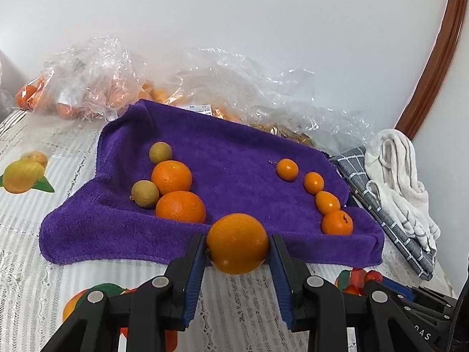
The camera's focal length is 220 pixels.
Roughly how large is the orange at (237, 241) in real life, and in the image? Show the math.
True size ≈ 3.3 cm
Edge pixels: (230, 214), (245, 272)
Size in the image = sqrt((245 - 230)^2 + (272 - 214)^2) = 60 px
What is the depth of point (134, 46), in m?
0.31
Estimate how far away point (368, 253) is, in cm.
23.8
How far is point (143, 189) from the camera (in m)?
0.18
